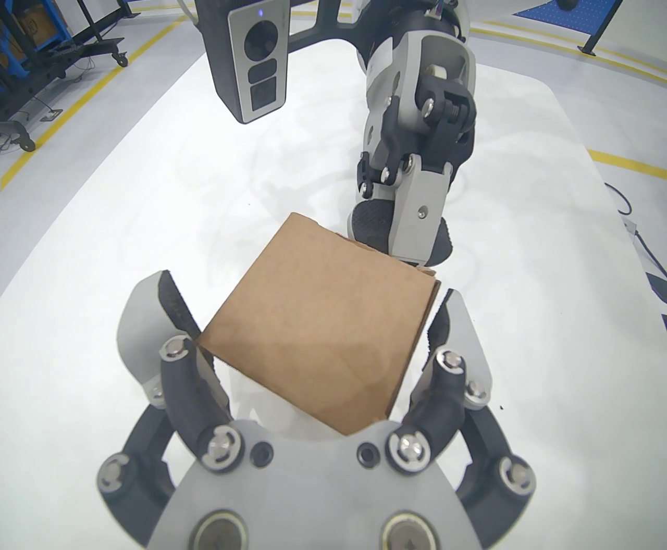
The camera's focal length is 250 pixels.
A straight line from the surface at (482, 24) to the surface at (408, 232) would be 3.27 metres long.
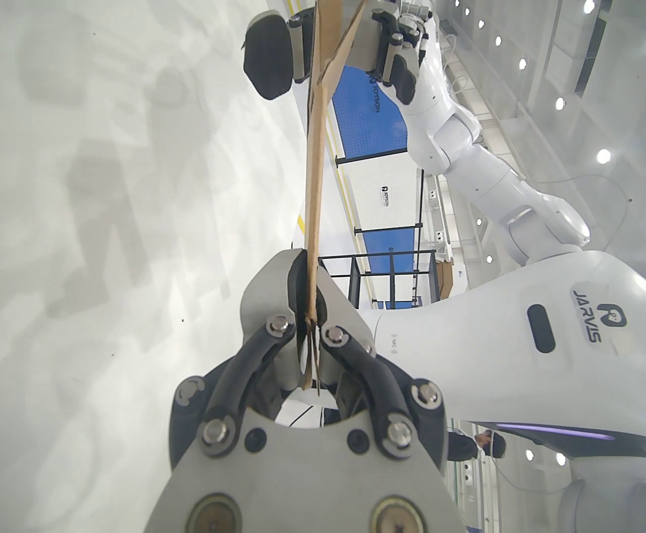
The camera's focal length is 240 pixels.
A straight line from the surface at (512, 184) to the surface at (340, 173) would be 3.28 metres long.
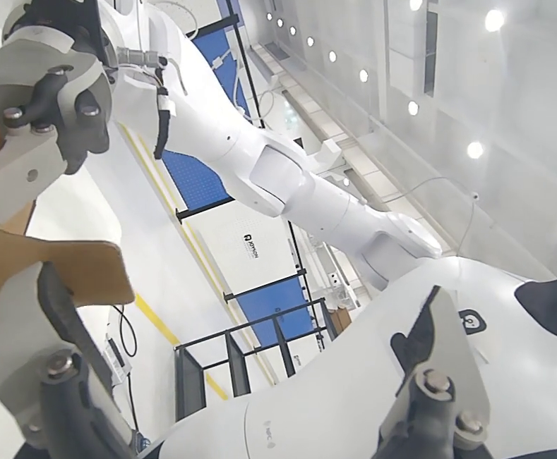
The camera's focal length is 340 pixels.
A straight line from the surface at (99, 87) to the surface at (234, 452) would be 0.49 metres long.
